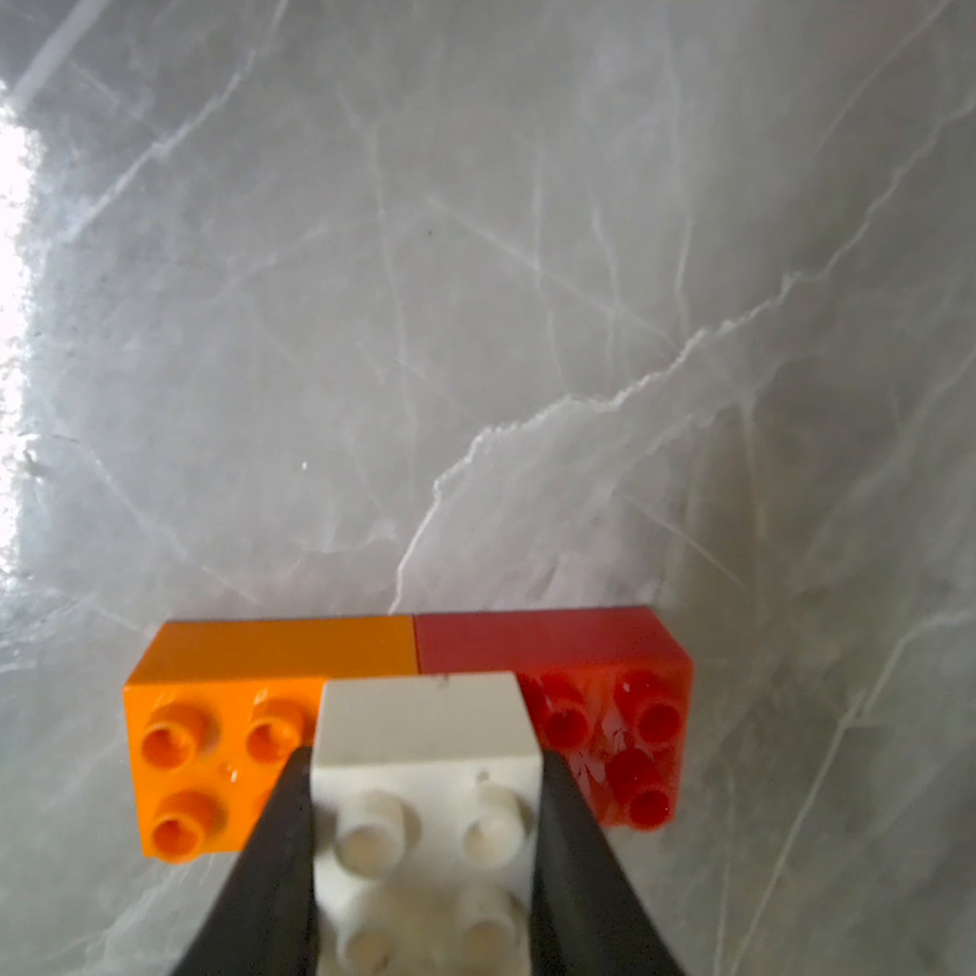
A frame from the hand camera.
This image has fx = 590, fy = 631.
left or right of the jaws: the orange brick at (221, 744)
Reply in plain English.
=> Confirmed: left.
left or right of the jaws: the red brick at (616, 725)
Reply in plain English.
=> Confirmed: right.
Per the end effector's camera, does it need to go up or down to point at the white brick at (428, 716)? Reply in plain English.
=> Nudge it up.
